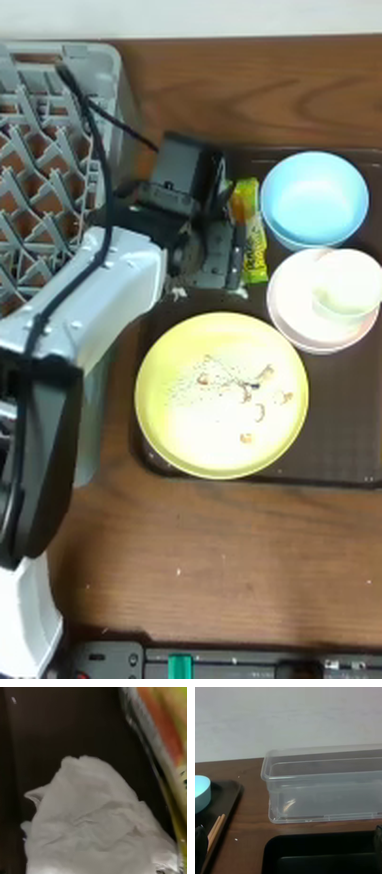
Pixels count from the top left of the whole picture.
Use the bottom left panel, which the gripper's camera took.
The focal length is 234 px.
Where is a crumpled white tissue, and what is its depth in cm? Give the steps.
Pixel: (98, 847)
Endpoints: (25, 840), (172, 840)
Size in pixels = 172 − 25 = 147 px
Physical size ≈ 7.6 cm
Distance from the camera = focal length × physical size ÷ size in pixels = 234 × 7.6 ÷ 147 = 12.1 cm
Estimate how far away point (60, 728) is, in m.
0.134
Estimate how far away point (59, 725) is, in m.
0.134
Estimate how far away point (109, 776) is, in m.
0.115
